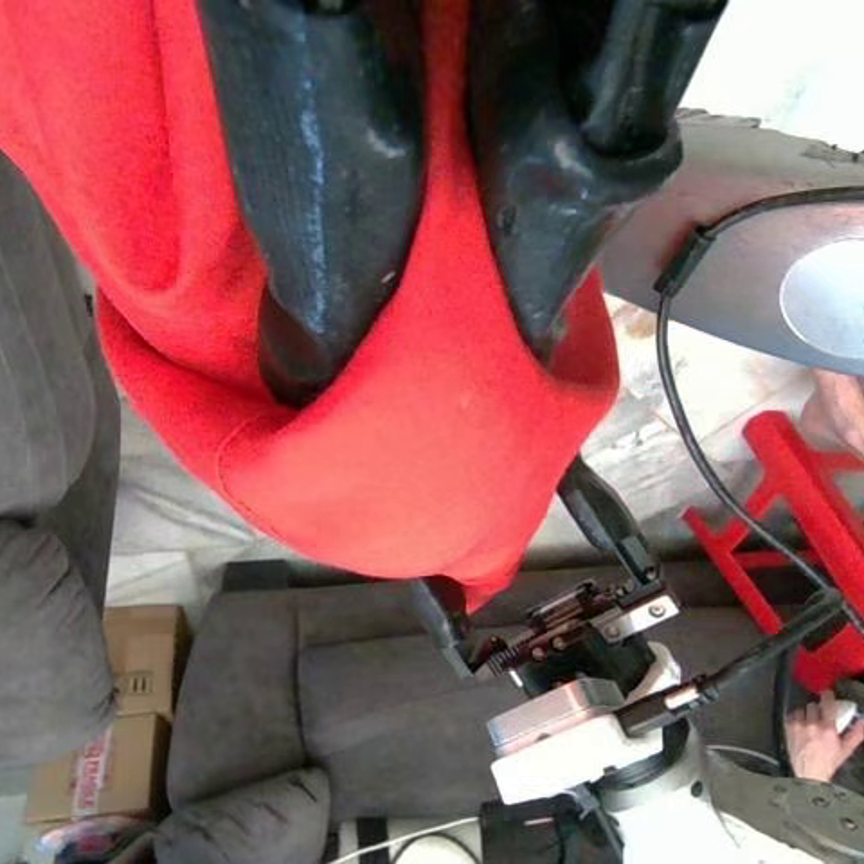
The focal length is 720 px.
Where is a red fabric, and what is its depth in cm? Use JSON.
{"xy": [429, 459], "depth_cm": 6.9}
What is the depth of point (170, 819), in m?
1.10
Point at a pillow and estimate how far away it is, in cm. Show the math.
Pixel: (272, 819)
Opposite edges: (171, 816), (328, 816)
Size in pixels = 328 - 171 = 157 px
Real size ~ 24.5 cm
Depth = focal length * real size / size in pixels = 720 * 24.5 / 157 = 112.4 cm
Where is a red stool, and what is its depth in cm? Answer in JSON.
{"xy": [800, 476], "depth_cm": 125.9}
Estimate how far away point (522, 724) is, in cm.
24.4
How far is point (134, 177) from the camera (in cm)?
7.6
